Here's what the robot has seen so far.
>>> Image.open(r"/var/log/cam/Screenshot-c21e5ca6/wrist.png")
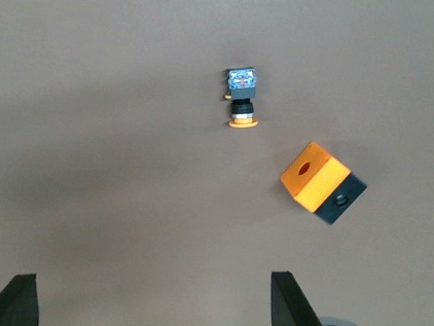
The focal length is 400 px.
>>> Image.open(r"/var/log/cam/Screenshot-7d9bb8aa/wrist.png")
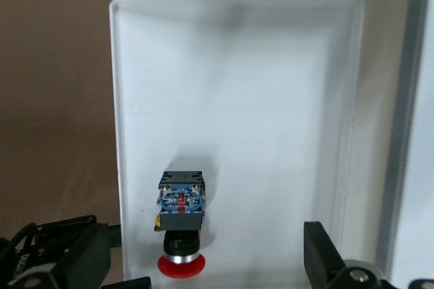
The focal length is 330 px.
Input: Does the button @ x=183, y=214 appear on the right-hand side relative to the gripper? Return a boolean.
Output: false
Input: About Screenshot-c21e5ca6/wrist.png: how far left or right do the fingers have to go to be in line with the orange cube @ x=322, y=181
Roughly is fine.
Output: right: 192 mm
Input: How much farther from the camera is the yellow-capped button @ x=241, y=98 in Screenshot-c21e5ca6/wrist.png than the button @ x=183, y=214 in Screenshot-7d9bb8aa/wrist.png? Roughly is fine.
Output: 260 mm
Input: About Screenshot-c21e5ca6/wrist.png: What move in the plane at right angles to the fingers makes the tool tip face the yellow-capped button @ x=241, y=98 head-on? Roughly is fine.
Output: right: 93 mm and up: 66 mm
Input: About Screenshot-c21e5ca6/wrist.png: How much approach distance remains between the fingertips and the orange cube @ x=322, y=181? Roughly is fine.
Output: roughly 331 mm
